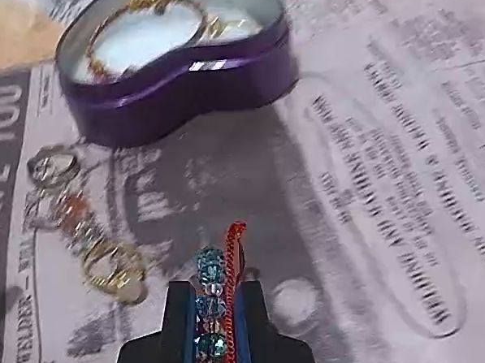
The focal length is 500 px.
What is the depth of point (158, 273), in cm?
15.4
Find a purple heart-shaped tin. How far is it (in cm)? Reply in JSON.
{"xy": [189, 102], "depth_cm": 20.2}
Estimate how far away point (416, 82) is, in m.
0.201
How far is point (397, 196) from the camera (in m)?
0.165
